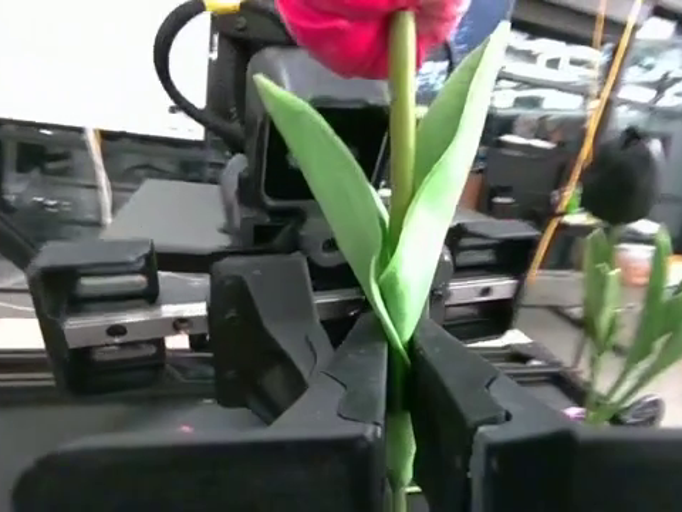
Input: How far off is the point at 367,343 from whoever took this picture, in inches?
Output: 3.4 in
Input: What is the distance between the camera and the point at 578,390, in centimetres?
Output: 58.4 cm
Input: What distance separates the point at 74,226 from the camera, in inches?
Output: 124.9 in
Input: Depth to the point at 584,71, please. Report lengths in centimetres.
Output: 364.0 cm
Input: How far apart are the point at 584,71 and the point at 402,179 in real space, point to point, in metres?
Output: 4.314 m
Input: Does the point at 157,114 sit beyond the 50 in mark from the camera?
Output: yes
